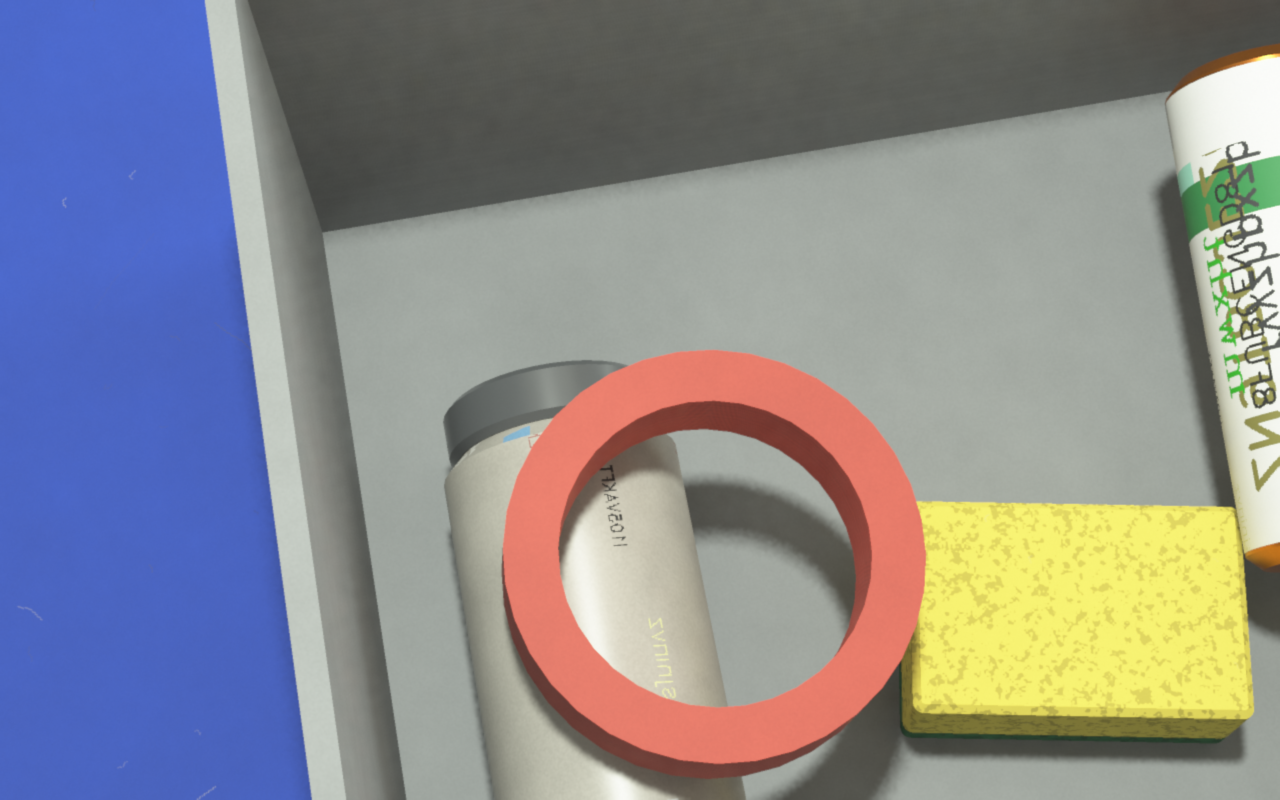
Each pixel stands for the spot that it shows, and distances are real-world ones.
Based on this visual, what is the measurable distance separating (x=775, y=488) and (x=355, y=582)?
0.136 m

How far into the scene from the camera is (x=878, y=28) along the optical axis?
2.024ft

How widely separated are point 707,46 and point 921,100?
8.4 cm

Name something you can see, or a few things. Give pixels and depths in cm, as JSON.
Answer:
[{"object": "jar", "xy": [604, 583], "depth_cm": 57.1}, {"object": "sponge", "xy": [1079, 624], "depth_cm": 59.7}]

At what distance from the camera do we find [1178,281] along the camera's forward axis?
667 mm

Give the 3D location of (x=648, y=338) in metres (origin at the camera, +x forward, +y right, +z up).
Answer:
(0.661, 0.002, 0.018)

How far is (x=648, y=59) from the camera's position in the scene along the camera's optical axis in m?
0.610

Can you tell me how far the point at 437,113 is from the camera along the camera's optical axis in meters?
0.616

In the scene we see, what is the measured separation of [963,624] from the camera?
59.7 cm

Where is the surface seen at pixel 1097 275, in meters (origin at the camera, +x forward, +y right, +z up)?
(0.668, 0.134, 0.036)

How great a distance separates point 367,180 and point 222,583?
0.121m

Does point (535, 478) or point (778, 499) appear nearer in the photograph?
point (535, 478)

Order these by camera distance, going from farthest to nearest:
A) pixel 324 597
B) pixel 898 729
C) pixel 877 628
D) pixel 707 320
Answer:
pixel 707 320 → pixel 898 729 → pixel 877 628 → pixel 324 597

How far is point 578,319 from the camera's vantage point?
0.663m

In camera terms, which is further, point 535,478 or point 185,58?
point 185,58

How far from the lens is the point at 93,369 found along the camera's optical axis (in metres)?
0.661

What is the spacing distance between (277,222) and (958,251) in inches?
9.11

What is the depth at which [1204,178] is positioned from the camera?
60.2 centimetres
